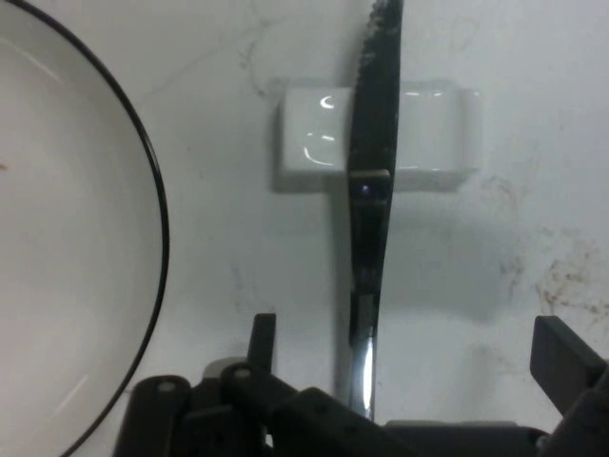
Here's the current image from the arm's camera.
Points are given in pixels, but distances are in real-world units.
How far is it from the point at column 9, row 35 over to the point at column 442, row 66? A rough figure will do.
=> Looks like 158mm.
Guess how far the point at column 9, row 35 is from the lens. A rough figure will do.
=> Looks like 208mm.
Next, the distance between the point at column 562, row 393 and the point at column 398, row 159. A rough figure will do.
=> Just about 92mm.
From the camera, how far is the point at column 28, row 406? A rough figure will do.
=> The depth is 209mm.
